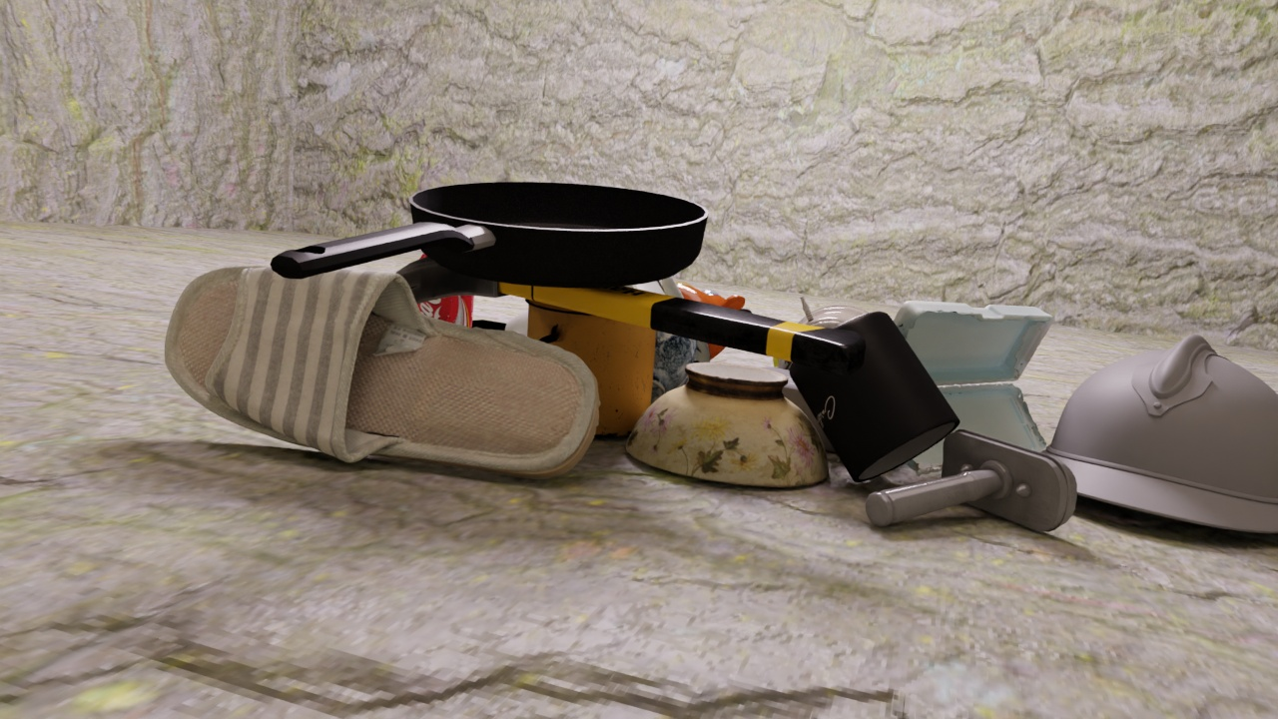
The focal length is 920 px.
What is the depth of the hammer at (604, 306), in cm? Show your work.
Edges: (400, 270), (865, 353)
Actual size parallel to the image plane ≈ 30.2 cm
Size in the image = √((865 − 400)² + (353 − 270)²) = 472 px
Distance = focal length × actual size / size in the image = 920 × 30.2 / 472 = 58.9 cm
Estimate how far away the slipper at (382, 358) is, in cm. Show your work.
Edges: (165, 352), (596, 385)
Actual size parallel to the image plane ≈ 25.9 cm
Size in the image = √((596 − 165)² + (385 − 352)²) = 432 px
Distance = focal length × actual size / size in the image = 920 × 25.9 / 432 = 55.2 cm
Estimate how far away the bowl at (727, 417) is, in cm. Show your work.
Edges: (628, 438), (828, 463)
Actual size parallel to the image plane ≈ 14.0 cm
Size in the image = √((828 − 628)² + (463 − 438)²) = 202 px
Distance = focal length × actual size / size in the image = 920 × 14.0 / 202 = 63.8 cm
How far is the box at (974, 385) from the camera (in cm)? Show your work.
Edges: (894, 320), (1052, 320)
Actual size parallel to the image plane ≈ 12.2 cm
Size in the image = 1052 − 894 = 158 px
Distance = focal length × actual size / size in the image = 920 × 12.2 / 158 = 71.0 cm
